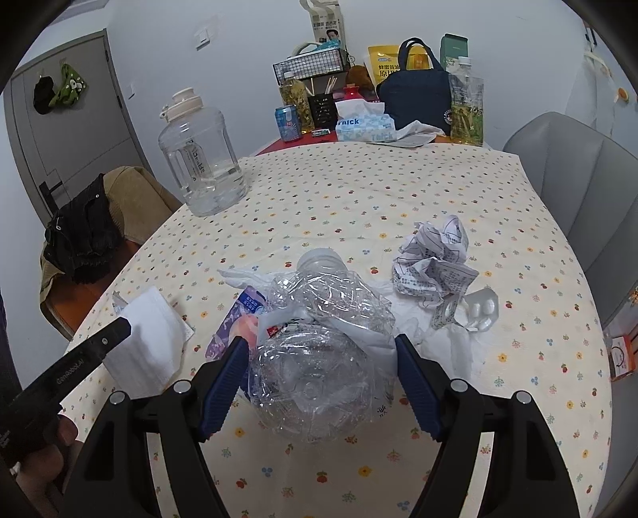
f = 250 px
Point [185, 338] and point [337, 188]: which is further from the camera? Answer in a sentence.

I think point [337, 188].

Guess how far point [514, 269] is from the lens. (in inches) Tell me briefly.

About 7.3 in from the camera.

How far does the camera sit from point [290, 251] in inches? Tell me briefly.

About 10.6 in from the camera.

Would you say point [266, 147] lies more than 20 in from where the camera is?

yes

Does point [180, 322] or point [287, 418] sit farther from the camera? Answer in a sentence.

Point [180, 322] is further away.

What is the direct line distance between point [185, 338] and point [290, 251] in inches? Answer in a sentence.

I get 5.7 in.

